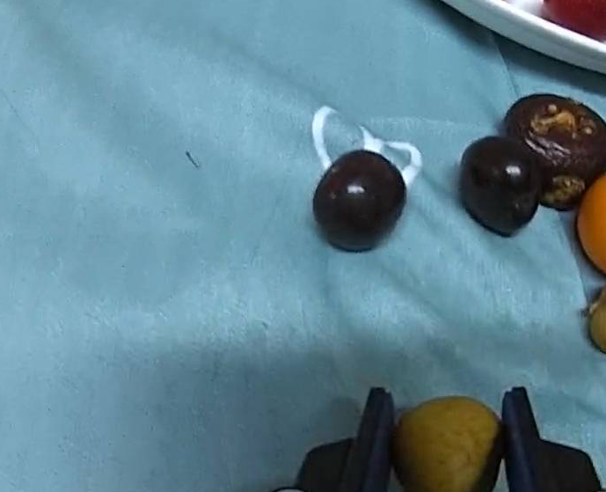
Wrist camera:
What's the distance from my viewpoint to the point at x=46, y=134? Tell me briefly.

From the lens, the point at x=46, y=134 is about 187 mm away.

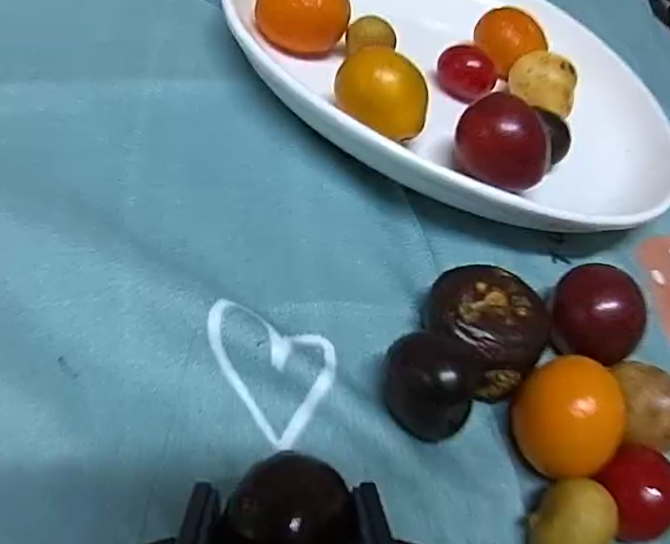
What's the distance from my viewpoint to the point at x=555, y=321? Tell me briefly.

From the lens, the point at x=555, y=321 is about 199 mm away.

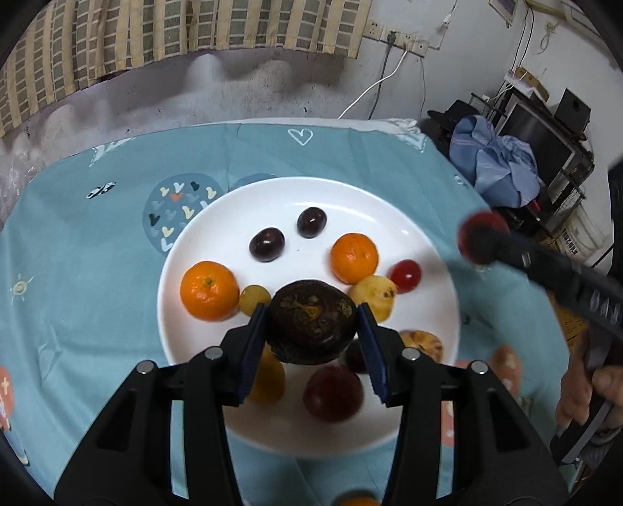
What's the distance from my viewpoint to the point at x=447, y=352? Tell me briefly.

From the lens, the point at x=447, y=352 is about 162 mm away.

